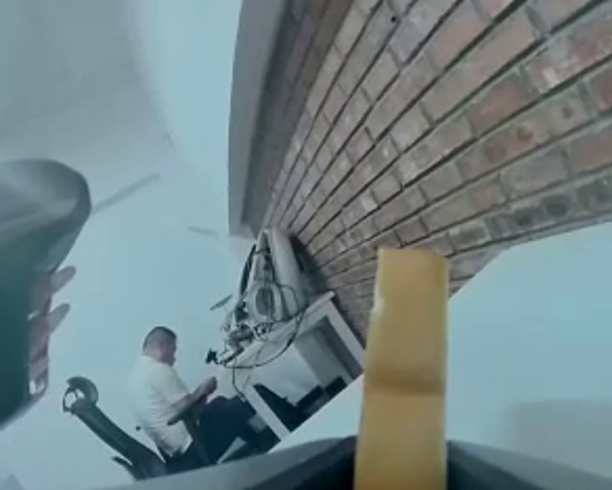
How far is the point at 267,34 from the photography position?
0.723 metres

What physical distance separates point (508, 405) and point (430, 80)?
19.19 inches

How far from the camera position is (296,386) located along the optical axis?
2.202 metres

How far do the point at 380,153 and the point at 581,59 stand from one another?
0.448m

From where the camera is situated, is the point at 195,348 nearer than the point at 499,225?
No

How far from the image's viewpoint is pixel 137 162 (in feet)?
7.585

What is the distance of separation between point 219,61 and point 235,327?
1.017 metres

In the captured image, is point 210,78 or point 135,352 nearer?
point 210,78

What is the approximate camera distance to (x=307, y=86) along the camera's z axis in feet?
2.640

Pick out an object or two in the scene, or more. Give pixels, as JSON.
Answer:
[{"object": "bread", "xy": [401, 449]}]

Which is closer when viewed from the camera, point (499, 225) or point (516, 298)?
point (516, 298)

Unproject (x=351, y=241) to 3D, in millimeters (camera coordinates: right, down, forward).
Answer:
(141, -11, 1011)

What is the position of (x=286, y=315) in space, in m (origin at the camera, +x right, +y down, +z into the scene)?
(-0.088, 0.287, 1.322)

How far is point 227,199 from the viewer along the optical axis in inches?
66.06

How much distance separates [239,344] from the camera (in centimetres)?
139.4

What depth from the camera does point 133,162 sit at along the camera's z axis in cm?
230.6

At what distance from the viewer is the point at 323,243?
1.232 meters

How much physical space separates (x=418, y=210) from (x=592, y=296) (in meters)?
0.462
